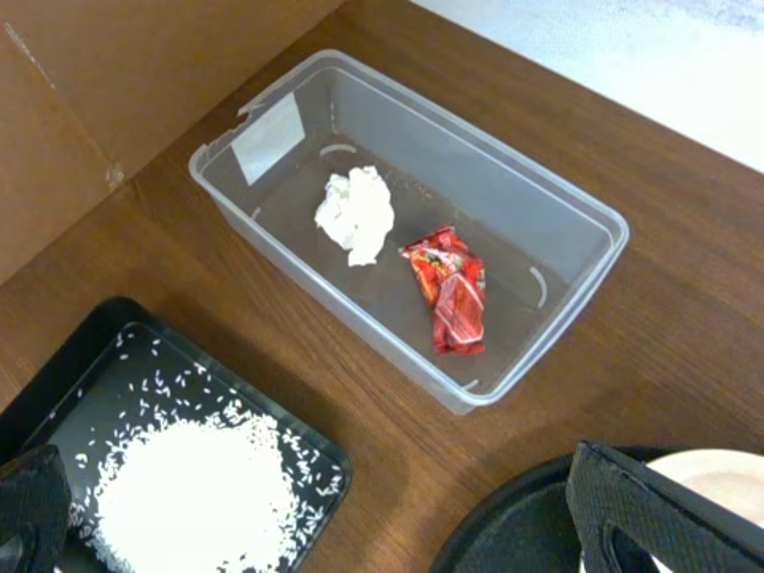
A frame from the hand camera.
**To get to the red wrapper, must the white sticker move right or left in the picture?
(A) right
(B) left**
(A)

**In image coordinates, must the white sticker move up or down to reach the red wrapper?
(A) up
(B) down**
(B)

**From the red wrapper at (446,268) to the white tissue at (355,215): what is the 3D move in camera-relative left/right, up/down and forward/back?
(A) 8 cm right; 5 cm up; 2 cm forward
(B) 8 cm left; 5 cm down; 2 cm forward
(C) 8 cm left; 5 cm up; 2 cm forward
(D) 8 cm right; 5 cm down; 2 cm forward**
(C)

